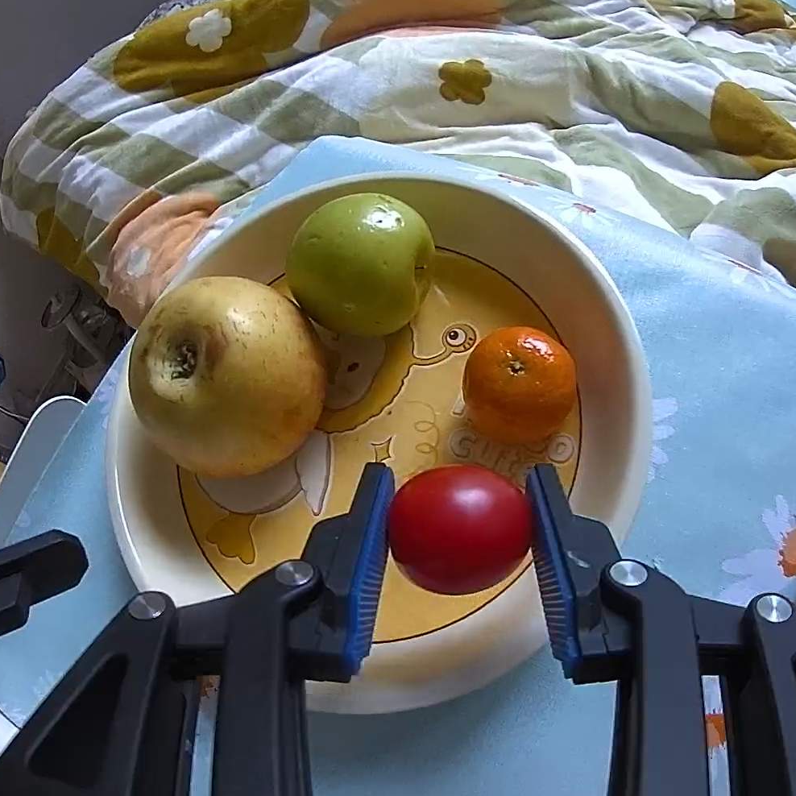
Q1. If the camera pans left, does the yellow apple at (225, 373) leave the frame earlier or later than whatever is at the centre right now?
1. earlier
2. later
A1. 2

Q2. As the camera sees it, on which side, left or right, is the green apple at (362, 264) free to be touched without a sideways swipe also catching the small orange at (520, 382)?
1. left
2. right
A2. 1

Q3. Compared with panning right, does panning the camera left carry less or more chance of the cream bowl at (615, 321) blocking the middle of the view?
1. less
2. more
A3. 1

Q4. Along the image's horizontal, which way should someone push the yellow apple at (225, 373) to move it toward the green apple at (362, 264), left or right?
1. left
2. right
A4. 2

